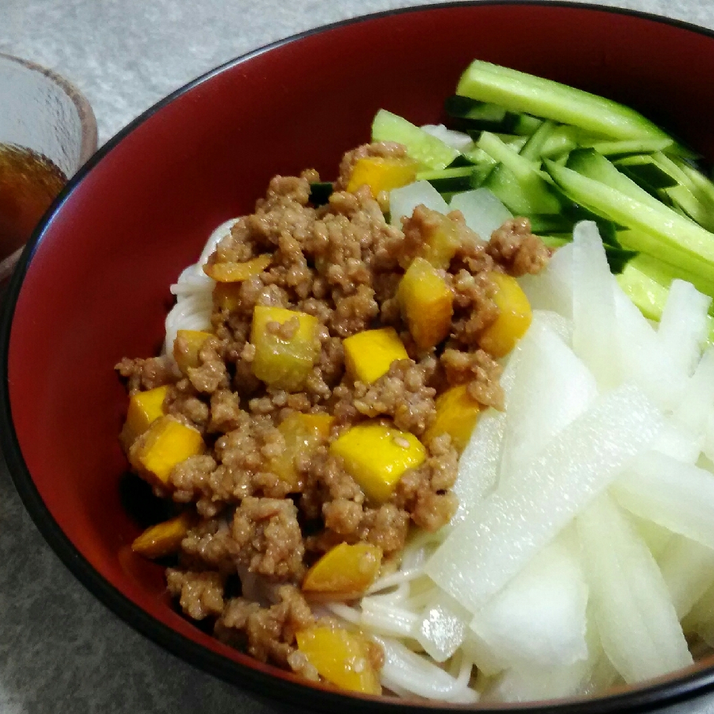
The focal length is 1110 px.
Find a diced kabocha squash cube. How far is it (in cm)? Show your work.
Pixel: (376, 456)
Edges: (328, 448), (424, 460)
Span in pixels = √((424 − 328)² + (460 − 448)²) = 97 px
Real span ≈ 1.7 cm
Distance from the camera = focal length × real span ÷ span in pixels = 1110 × 1.7 ÷ 97 = 19.5 cm
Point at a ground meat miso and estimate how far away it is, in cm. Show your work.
Pixel: (315, 394)
Edges: (193, 617), (420, 208)
Span in pixels = √((420 − 193)² + (617 − 208)²) = 468 px
Real span ≈ 8.9 cm
Distance from the camera = focal length × real span ÷ span in pixels = 1110 × 8.9 ÷ 468 = 21.1 cm
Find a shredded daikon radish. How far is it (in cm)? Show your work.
Pixel: (543, 497)
Edges: (445, 589), (646, 399)
Span in pixels = √((646 − 445)² + (589 − 399)²) = 277 px
Real span ≈ 4.7 cm
Distance from the camera = focal length × real span ÷ span in pixels = 1110 × 4.7 ÷ 277 = 18.8 cm
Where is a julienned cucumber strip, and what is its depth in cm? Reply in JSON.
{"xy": [697, 242], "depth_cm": 22.4}
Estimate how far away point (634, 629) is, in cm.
18.2
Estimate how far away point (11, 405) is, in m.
0.195
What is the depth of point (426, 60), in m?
0.259
